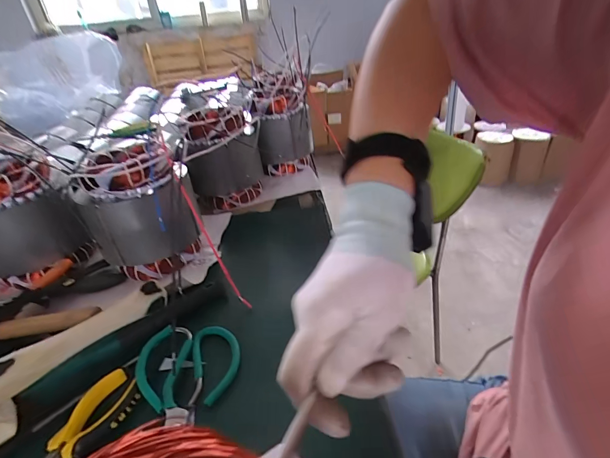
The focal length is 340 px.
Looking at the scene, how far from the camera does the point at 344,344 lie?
0.196 meters

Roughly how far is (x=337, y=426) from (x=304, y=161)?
2.430 feet

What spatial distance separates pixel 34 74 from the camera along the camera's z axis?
1.050m

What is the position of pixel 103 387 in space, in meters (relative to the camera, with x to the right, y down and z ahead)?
(-0.216, 0.169, 0.368)

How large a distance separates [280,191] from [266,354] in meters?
0.474

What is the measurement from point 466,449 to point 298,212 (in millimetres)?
464

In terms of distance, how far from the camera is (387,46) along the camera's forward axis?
319 mm

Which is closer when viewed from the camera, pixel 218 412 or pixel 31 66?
pixel 218 412

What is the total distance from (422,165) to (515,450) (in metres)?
0.270

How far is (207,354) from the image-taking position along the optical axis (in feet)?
1.319

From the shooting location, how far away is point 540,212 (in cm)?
201.6

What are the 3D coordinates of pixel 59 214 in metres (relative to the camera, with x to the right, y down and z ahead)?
(-0.391, -0.024, 0.547)

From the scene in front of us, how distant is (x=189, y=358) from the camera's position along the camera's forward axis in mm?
401

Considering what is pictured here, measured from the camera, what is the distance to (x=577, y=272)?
0.679 ft

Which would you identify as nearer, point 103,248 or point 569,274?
point 569,274

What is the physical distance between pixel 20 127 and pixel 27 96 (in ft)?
0.362

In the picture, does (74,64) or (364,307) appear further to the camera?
(74,64)

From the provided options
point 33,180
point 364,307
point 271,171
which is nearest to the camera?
point 364,307

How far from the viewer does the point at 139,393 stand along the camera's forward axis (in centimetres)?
35.7

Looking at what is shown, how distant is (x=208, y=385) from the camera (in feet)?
1.204

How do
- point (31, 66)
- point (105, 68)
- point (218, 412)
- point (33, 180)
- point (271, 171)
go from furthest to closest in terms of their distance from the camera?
1. point (105, 68)
2. point (31, 66)
3. point (271, 171)
4. point (33, 180)
5. point (218, 412)

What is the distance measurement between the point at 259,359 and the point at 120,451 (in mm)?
254

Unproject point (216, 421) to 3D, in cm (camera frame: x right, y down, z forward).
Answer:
(-8.7, 18.9, 33.7)
